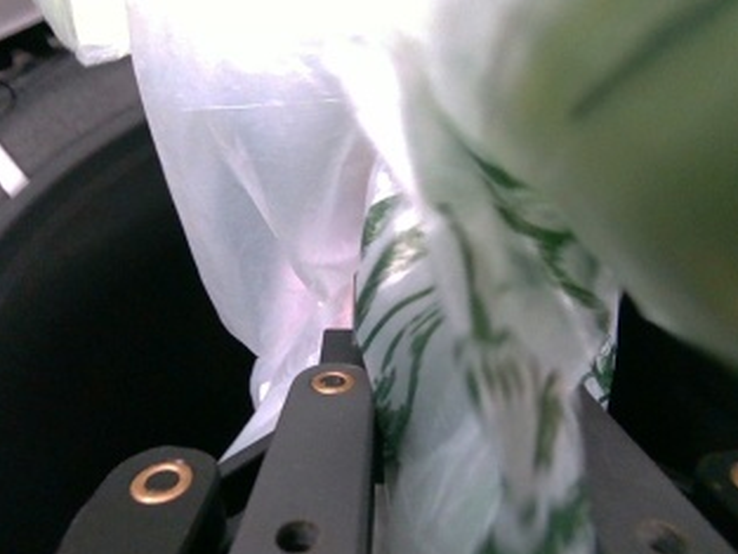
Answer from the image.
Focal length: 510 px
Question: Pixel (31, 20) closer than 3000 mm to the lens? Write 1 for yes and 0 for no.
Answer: 1

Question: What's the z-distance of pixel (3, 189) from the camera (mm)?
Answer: 1447 mm.

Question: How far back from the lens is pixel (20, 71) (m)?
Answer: 1.768 m.

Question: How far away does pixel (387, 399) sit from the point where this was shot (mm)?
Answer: 75 mm.

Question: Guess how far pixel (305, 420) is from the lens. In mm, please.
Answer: 70 mm.

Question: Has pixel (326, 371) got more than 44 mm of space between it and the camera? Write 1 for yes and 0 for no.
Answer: 1

